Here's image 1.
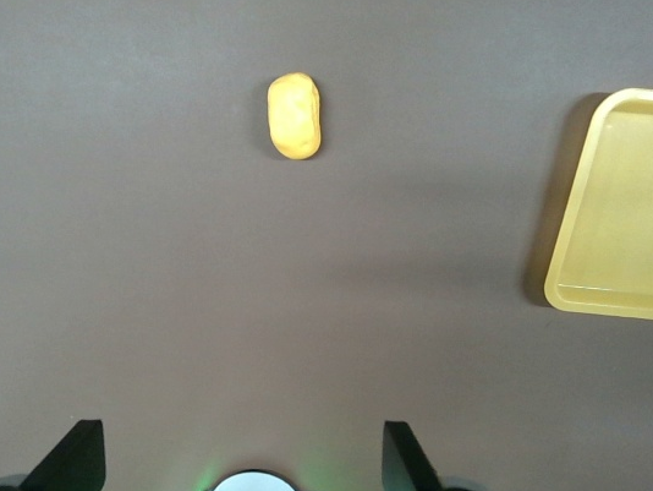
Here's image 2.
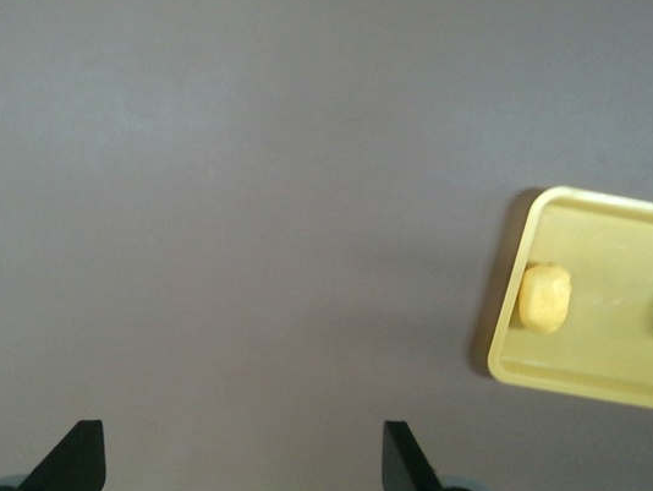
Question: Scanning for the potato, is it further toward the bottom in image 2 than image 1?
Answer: yes

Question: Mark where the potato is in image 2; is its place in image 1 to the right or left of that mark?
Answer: left

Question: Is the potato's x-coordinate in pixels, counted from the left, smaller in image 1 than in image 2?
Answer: yes

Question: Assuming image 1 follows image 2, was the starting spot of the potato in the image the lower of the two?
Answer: yes

